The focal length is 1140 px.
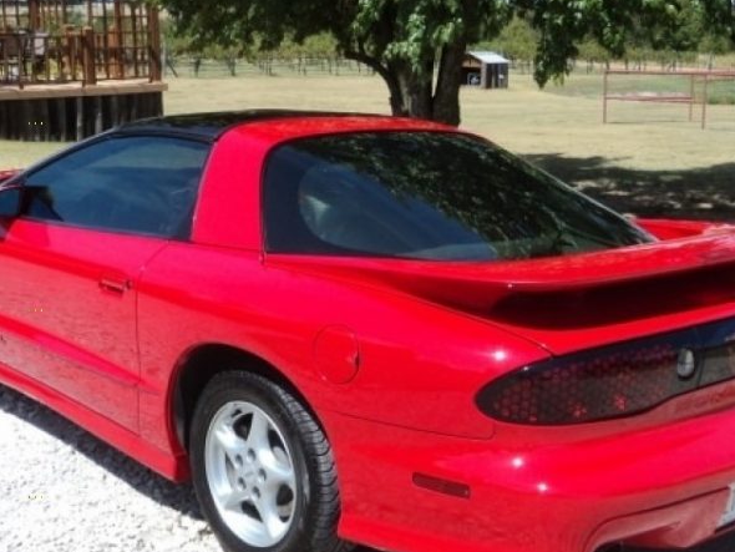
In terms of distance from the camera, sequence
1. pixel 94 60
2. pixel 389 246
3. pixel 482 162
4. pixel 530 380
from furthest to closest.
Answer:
pixel 94 60, pixel 482 162, pixel 389 246, pixel 530 380

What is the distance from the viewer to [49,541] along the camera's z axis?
399cm

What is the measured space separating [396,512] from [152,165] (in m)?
1.84

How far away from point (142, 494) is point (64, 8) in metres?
21.8

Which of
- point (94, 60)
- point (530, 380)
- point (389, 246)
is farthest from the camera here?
point (94, 60)

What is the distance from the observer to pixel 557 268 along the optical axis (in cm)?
327

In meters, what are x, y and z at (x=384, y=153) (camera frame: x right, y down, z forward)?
(0.06, -0.44, 4.12)

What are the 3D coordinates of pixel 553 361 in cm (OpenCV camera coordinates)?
(50, 23, 304)

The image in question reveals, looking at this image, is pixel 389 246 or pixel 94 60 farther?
pixel 94 60

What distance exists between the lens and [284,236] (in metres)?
3.68

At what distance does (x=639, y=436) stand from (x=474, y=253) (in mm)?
817

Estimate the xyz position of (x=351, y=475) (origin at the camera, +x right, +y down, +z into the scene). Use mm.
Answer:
(-46, 591, 3349)

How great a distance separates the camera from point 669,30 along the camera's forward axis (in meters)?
11.3

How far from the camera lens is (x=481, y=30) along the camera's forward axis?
10.3m

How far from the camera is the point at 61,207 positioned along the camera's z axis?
465 centimetres

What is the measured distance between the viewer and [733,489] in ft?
10.9

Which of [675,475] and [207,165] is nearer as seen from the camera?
[675,475]

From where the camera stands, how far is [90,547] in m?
3.95

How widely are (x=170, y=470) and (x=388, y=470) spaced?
3.49 feet

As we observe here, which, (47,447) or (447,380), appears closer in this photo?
(447,380)

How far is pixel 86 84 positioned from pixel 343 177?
1967 centimetres

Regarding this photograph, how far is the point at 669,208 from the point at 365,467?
1126 centimetres

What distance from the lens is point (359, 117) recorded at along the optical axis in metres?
4.55
